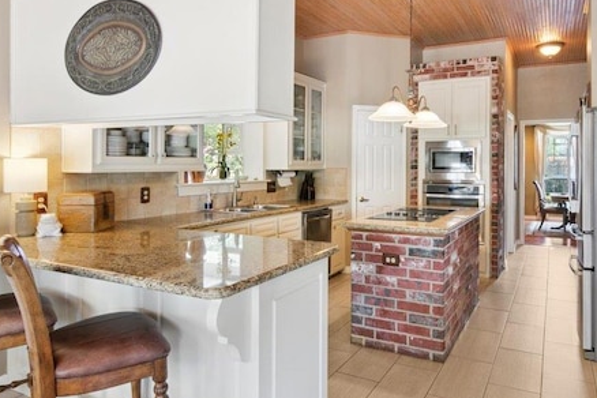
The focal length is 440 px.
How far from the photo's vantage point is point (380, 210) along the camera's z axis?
5345mm

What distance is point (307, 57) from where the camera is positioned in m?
5.43

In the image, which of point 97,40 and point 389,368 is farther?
point 389,368

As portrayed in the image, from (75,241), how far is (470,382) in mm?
2410

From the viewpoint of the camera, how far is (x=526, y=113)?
6.67m

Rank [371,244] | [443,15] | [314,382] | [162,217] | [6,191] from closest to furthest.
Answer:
[314,382] < [6,191] < [371,244] < [162,217] < [443,15]

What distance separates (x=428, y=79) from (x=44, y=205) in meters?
4.29

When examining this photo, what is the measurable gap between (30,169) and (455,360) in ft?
9.55

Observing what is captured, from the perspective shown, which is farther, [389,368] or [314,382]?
[389,368]

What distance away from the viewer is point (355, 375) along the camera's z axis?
279 cm

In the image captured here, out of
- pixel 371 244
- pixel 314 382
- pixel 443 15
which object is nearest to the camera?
pixel 314 382

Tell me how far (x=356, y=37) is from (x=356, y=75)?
0.46 m

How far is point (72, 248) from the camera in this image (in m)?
2.25

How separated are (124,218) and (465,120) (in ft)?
12.7

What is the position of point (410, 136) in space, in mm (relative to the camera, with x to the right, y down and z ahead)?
(1427, -790, 5374)

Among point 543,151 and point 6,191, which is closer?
point 6,191

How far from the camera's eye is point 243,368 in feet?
6.05

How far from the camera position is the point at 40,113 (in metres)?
2.59

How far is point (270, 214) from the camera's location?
4.04 meters

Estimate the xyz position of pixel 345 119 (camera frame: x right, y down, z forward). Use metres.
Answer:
(0.58, -0.97, 5.18)

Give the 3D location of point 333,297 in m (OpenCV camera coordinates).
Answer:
(0.35, 0.97, 4.39)

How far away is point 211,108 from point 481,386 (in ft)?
7.28

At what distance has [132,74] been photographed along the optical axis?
223cm
